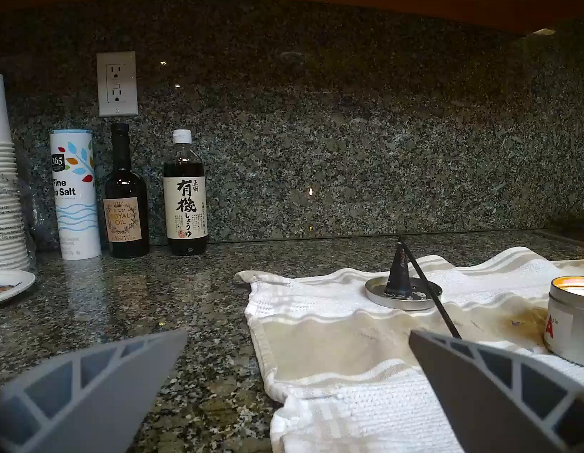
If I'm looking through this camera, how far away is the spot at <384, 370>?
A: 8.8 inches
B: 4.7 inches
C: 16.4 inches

A

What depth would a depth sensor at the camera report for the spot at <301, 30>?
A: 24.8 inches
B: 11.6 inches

A

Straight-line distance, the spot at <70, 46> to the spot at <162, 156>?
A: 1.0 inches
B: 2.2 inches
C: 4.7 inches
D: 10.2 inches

D

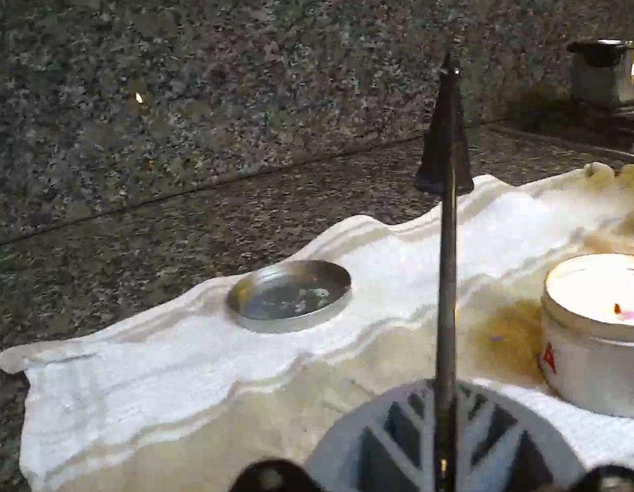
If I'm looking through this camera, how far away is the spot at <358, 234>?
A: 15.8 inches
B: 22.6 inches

A

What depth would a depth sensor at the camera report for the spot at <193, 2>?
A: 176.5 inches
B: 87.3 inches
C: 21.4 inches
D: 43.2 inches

C

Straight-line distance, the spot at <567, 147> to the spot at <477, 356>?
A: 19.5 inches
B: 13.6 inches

A

